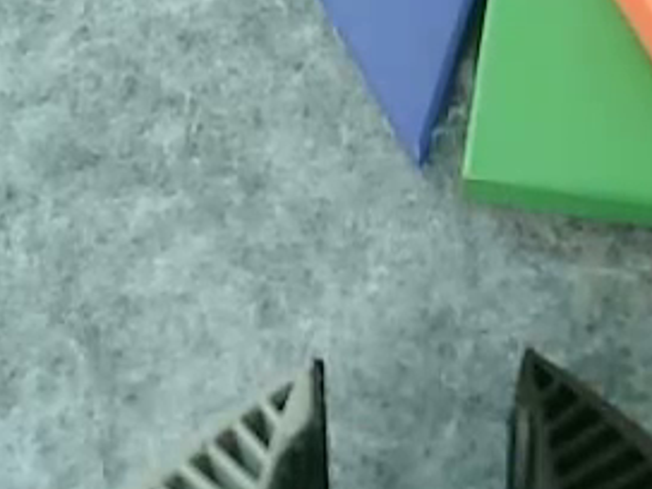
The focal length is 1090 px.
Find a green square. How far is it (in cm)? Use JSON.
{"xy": [578, 130], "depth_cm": 13.9}
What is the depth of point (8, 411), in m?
0.145
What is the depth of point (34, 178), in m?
0.152
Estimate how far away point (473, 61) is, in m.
0.151
